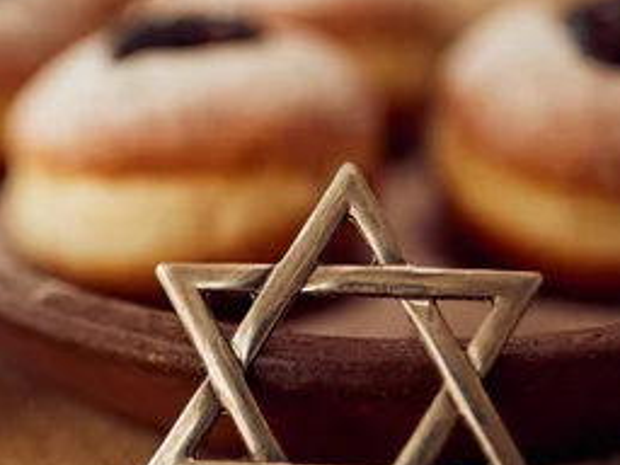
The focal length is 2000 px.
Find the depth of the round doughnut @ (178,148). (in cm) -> 39.7 centimetres
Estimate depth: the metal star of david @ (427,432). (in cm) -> 32.7 centimetres
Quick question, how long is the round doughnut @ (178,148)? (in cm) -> 7.7 centimetres
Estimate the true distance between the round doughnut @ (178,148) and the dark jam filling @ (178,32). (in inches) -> 1.2 inches
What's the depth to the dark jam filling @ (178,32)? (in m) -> 0.415 metres
